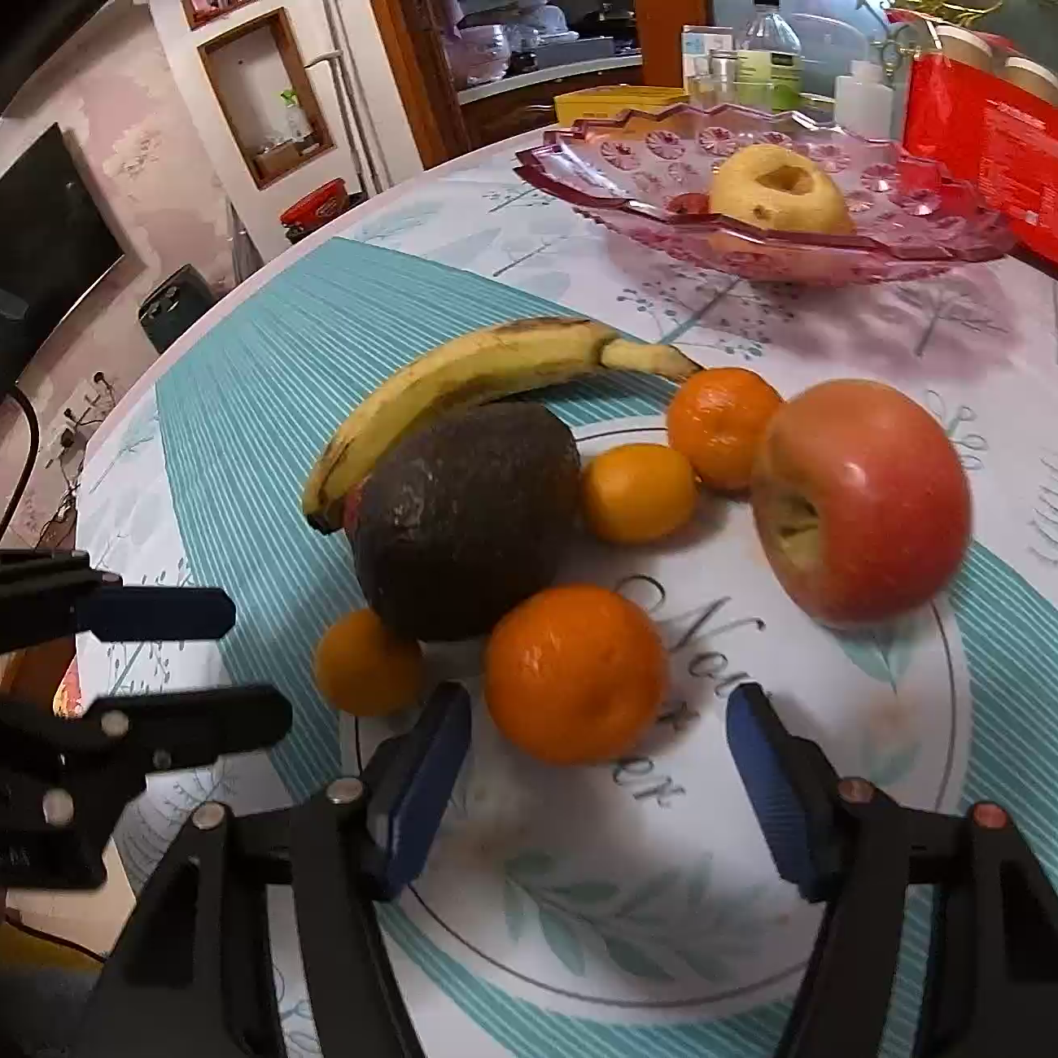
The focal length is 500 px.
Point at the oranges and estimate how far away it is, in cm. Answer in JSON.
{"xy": [576, 671], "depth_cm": 10.4}
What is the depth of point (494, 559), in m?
0.115
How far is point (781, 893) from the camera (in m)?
0.107
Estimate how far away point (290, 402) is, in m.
0.232
